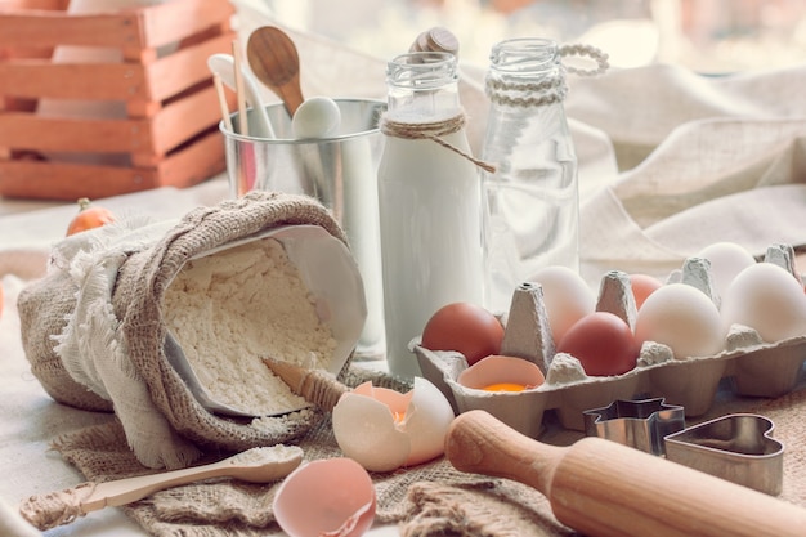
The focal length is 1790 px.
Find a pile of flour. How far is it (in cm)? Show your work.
Pixel: (246, 325)
Edge pixels: (210, 255), (290, 410)
Span in pixels = sqrt((290 - 210)^2 + (410 - 255)^2) = 174 px
Real span: about 10.2 cm
Distance = focal length * real span / span in pixels = 1790 * 10.2 / 174 = 104.9 cm
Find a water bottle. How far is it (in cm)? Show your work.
Pixel: (527, 169)
Edge pixels: (504, 310), (529, 37)
Span in pixels = sqrt((529 - 504)^2 + (310 - 37)^2) = 274 px
Real span: about 17.3 cm
Distance = focal length * real span / span in pixels = 1790 * 17.3 / 274 = 113.0 cm
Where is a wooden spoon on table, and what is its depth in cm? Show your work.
Pixel: (153, 483)
Edge pixels: (19, 511), (300, 455)
Span in pixels = sqrt((300 - 19)^2 + (511 - 455)^2) = 287 px
Real span: about 15.3 cm
Distance = focal length * real span / span in pixels = 1790 * 15.3 / 287 = 95.4 cm
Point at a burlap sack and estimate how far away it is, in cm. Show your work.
Pixel: (148, 329)
Edge pixels: (102, 408), (254, 192)
Span in pixels = sqrt((254 - 102)^2 + (408 - 192)^2) = 264 px
Real span: about 14.7 cm
Distance = focal length * real span / span in pixels = 1790 * 14.7 / 264 = 99.7 cm
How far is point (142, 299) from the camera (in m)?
0.957
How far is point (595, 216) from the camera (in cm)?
132.2
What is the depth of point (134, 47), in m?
1.448
